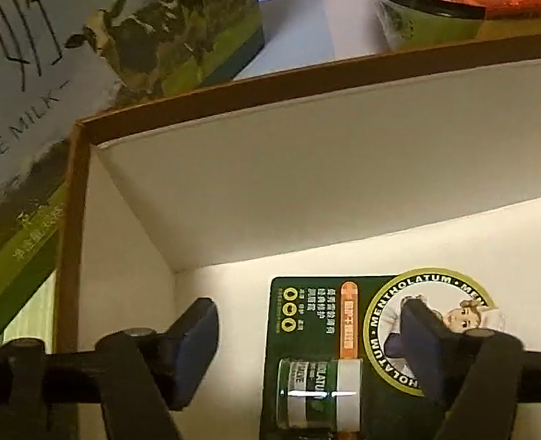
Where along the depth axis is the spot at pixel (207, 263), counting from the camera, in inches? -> 10.5in
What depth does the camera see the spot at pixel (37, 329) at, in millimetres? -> 264mm
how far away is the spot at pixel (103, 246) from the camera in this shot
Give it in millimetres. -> 178mm
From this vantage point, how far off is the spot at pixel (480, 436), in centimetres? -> 6.5cm
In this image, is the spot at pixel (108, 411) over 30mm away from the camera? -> yes
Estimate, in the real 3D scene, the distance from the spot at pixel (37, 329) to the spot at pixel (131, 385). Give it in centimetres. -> 21.2cm
